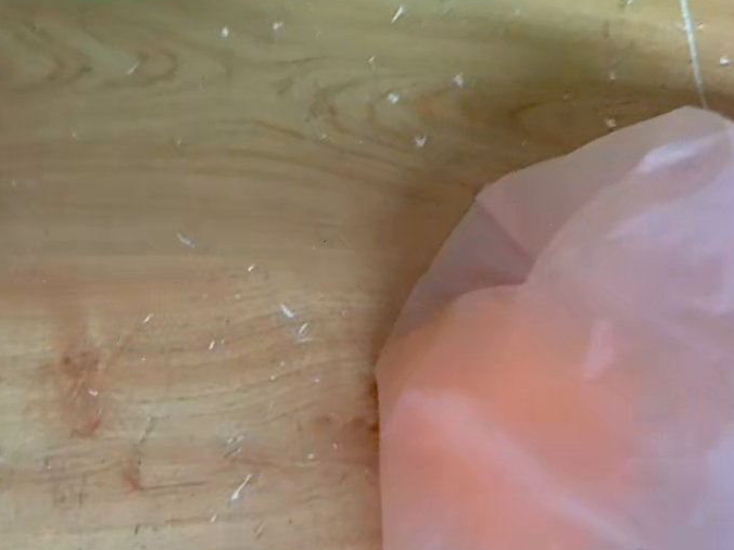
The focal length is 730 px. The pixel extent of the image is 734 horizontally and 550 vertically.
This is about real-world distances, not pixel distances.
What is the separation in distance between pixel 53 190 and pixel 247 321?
0.073 m

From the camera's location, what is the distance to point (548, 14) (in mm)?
280

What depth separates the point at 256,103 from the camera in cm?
25.4

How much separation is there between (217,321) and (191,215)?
0.034m

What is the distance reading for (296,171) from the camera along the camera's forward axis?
255 mm

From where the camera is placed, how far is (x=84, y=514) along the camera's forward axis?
9.20 inches

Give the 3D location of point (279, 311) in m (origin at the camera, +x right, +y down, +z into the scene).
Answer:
(-0.028, 0.010, 0.250)

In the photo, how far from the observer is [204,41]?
0.252 metres

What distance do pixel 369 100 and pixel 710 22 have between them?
155 millimetres

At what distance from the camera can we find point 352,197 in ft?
0.846

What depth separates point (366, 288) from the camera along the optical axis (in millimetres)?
256

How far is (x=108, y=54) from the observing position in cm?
24.6

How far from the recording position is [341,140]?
25.9 centimetres

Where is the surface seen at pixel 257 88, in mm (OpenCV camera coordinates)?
(-38, -63, 255)

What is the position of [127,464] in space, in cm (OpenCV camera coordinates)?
(-7.2, 5.3, 23.7)
